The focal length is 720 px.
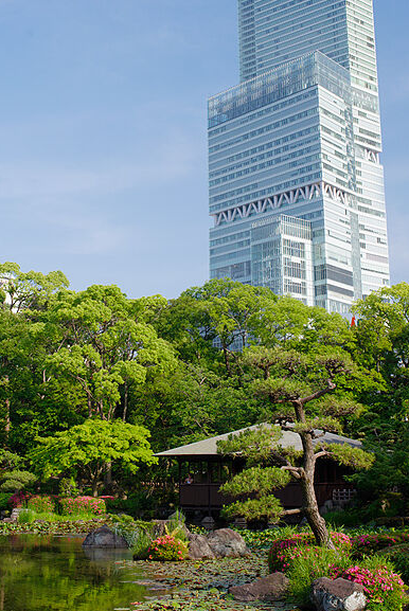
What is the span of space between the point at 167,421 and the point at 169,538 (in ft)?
44.0

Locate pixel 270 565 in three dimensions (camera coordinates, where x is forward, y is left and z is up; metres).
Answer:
(13.07, -1.14, -4.54)

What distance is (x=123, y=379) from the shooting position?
27.4 meters

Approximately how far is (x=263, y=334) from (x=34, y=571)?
18.6m

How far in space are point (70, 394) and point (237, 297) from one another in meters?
9.20

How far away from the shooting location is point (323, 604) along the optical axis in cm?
1048

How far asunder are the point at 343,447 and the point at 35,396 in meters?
18.4

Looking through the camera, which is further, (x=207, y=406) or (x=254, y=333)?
(x=254, y=333)

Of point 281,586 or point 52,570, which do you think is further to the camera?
point 52,570

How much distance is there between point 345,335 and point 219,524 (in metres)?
7.92

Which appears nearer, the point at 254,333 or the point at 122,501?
the point at 122,501

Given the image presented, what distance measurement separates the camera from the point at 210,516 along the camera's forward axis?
934 inches

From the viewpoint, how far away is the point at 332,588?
10523 mm

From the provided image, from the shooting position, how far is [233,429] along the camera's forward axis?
25.8 metres

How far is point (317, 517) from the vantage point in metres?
13.1

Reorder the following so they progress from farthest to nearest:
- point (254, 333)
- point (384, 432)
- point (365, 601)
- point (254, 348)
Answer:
point (254, 333)
point (384, 432)
point (254, 348)
point (365, 601)

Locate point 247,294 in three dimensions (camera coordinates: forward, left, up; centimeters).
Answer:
(3278, -193, 48)

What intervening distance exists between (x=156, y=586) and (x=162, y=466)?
16.3m

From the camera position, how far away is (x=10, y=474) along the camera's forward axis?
84.8ft

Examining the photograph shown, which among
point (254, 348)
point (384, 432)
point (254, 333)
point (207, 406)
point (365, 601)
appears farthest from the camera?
point (254, 333)

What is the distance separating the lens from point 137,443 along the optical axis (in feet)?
86.5

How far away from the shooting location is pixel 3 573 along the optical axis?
48.0 ft

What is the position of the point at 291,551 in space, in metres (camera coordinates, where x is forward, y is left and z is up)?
(12.50, -1.45, -4.10)
